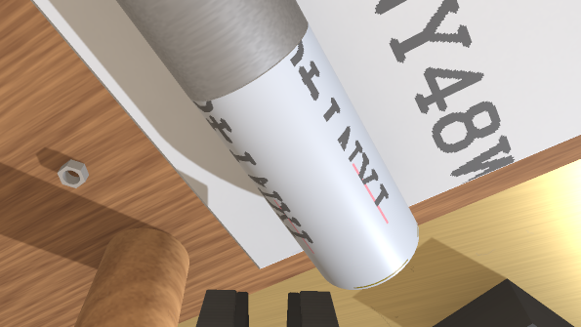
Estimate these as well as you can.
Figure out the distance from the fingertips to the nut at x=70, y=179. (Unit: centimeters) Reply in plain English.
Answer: From the end effector fingertips to the nut at x=70, y=179 it is 13.3 centimeters.
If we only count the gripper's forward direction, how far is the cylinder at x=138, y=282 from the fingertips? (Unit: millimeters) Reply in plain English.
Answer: In the gripper's forward direction, the gap from the tips to the cylinder at x=138, y=282 measures 71 millimeters.
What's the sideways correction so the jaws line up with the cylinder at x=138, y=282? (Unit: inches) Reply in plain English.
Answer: The side offset from the fingertips to the cylinder at x=138, y=282 works out to 2.0 inches to the left.
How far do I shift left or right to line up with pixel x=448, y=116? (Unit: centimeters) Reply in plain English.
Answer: Laterally, pixel x=448, y=116 lies away from the gripper tips by 3.0 centimeters to the right.
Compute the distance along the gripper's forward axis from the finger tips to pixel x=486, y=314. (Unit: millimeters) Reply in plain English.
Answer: Counting only the direction the gripper points, pixel x=486, y=314 is ahead of the jaw tips by 95 millimeters.
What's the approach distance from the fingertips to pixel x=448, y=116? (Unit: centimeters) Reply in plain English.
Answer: The gripper's remaining advance to be level with pixel x=448, y=116 is 1.1 centimeters.
